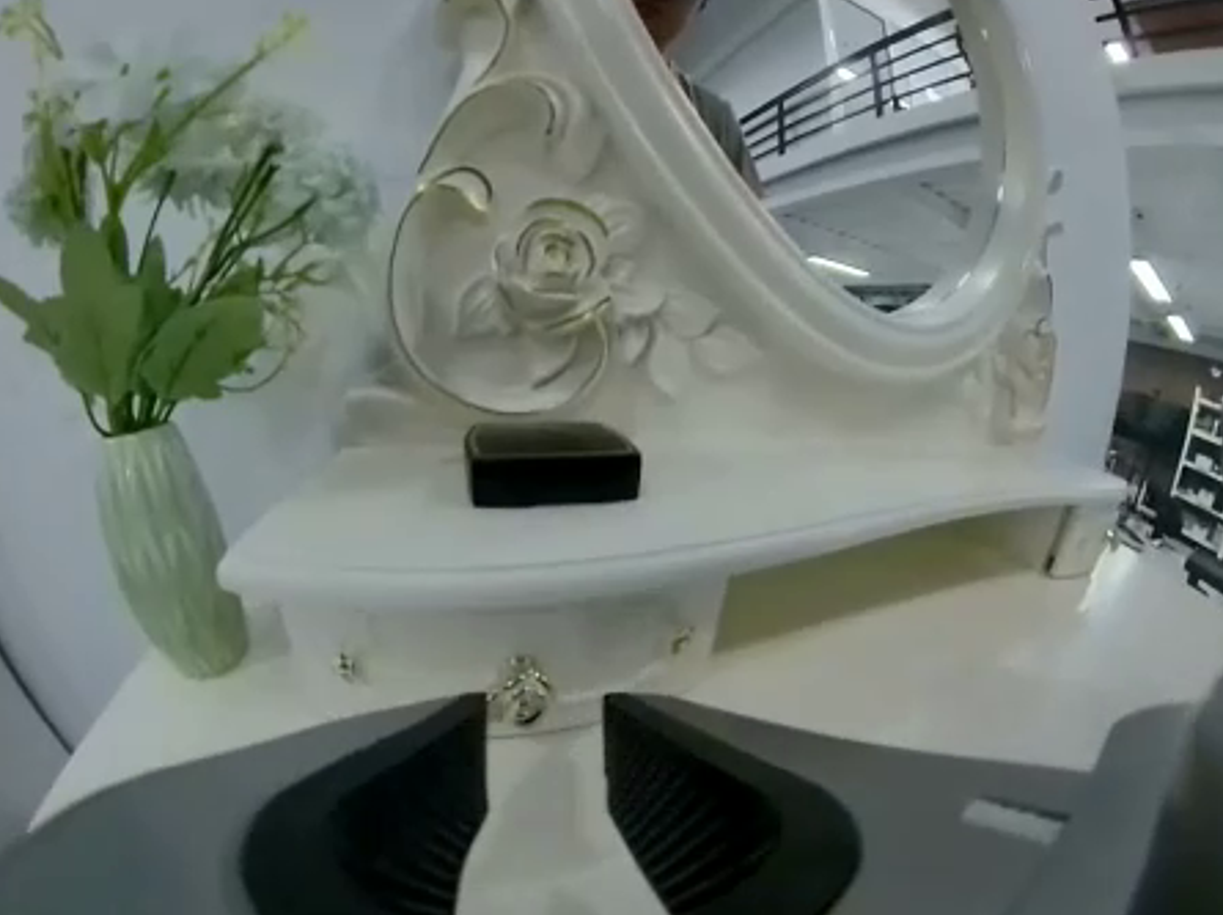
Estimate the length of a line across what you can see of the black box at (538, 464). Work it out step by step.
Real size ≈ 6.4 cm
Endpoints: (465, 464), (641, 464)
Size in pixels = 641 - 465 = 176 px
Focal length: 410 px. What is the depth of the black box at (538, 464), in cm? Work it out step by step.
Depth = focal length × real size / size in pixels = 410 × 6.4 / 176 = 14.9 cm
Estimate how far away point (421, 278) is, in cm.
18.9
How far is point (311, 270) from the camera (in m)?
0.157
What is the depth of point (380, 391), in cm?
21.0
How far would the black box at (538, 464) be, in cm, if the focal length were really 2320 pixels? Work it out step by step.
Depth = focal length × real size / size in pixels = 2320 × 6.4 / 176 = 84.4 cm
